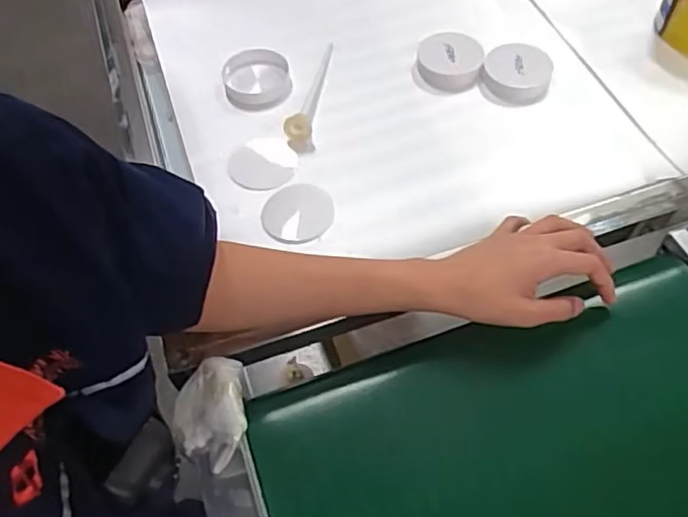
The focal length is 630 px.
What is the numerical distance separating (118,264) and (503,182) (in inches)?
16.68

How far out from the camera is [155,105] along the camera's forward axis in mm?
747

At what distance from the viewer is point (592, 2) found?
0.82 meters

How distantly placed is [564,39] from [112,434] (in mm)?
684

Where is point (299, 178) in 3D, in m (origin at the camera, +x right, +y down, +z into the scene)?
(-0.047, -0.083, 0.650)

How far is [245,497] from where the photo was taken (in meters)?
0.45

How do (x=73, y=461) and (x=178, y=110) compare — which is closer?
(x=73, y=461)

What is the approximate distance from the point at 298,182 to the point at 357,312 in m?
0.20

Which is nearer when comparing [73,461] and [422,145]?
[73,461]

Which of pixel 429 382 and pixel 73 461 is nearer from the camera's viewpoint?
pixel 73 461

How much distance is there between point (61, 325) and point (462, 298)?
287 mm

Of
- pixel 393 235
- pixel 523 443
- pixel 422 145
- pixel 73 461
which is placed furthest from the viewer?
pixel 422 145

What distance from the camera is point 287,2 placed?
2.691ft

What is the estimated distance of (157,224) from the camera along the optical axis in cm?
34.9

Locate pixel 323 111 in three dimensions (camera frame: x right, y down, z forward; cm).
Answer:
(-2.3, -16.7, 71.2)

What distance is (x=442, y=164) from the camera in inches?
25.31

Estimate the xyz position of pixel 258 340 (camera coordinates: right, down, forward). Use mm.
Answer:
(-69, 67, 511)

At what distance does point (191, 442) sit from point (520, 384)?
0.826 ft

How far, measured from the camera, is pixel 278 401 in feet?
1.65

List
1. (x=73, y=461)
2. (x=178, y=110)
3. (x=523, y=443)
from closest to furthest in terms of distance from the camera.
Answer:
(x=73, y=461)
(x=523, y=443)
(x=178, y=110)

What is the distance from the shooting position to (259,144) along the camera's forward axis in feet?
2.26

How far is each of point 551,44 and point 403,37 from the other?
17.7 cm

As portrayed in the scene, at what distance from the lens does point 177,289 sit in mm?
393
